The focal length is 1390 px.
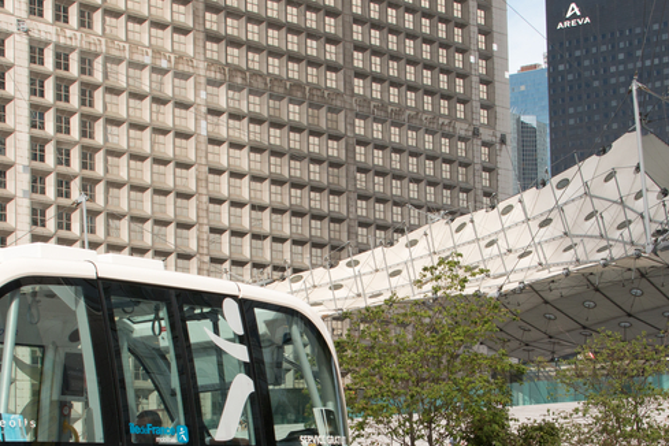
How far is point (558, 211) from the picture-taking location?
73.3 meters

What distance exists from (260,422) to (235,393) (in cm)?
36

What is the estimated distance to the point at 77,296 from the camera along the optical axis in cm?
985

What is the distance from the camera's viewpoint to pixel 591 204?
70989mm

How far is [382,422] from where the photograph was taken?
31.1 m

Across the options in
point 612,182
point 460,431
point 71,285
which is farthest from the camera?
point 612,182

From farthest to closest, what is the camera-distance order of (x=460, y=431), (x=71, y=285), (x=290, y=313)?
(x=460, y=431)
(x=290, y=313)
(x=71, y=285)

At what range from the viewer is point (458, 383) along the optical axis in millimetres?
29985

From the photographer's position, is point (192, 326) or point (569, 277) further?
point (569, 277)

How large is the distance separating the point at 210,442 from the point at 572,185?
207 ft

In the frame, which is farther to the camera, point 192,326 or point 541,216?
point 541,216

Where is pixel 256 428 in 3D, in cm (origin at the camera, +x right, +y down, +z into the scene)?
(-63, 166, 1109)

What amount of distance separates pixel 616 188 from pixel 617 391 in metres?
31.5

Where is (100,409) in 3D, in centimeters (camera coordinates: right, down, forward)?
(-166, 132, 976)

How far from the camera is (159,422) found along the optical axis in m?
10.2

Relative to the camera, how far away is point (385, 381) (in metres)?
30.6

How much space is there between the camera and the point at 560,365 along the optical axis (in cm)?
4678

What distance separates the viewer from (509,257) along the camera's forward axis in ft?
251

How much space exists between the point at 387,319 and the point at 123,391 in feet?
75.7

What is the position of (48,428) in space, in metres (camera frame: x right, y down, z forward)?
(-1.94, 1.40, 9.33)

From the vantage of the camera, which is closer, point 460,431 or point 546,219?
point 460,431

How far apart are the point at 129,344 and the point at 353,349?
21783 millimetres

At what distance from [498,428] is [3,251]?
68.2 ft
